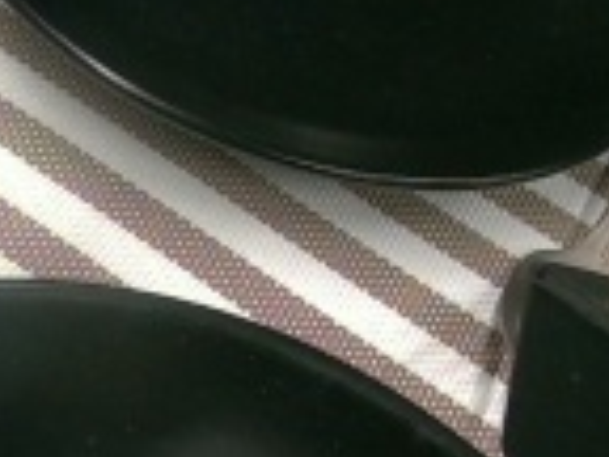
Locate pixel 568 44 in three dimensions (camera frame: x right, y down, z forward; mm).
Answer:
(67, -48, 264)

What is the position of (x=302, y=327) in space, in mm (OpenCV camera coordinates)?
(-1, 22, 204)

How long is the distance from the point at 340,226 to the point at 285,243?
1.6 centimetres

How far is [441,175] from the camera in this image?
205mm

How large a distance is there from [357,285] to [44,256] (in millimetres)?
71

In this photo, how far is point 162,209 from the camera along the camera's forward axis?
0.206 meters

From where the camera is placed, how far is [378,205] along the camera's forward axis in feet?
0.756

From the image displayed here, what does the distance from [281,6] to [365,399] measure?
0.121 m

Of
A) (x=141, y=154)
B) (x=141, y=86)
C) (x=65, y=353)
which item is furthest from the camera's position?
(x=141, y=154)

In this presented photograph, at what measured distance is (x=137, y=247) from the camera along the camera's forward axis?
0.199 meters

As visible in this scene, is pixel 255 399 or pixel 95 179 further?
pixel 95 179

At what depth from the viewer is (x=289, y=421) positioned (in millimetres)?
156

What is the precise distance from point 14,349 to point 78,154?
0.072m

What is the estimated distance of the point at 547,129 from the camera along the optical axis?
0.761 ft

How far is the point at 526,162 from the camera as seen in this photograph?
218 millimetres

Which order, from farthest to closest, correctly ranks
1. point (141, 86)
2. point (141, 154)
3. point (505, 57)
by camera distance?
point (505, 57)
point (141, 154)
point (141, 86)

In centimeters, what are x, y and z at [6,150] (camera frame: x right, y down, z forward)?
(-6.7, -1.8, 19.9)

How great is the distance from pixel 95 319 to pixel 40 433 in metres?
0.021

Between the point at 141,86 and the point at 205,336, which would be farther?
the point at 141,86

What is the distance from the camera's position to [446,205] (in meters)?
0.239

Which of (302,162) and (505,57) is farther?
(505,57)

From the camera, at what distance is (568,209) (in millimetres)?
252

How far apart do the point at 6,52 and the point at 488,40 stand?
0.127 meters
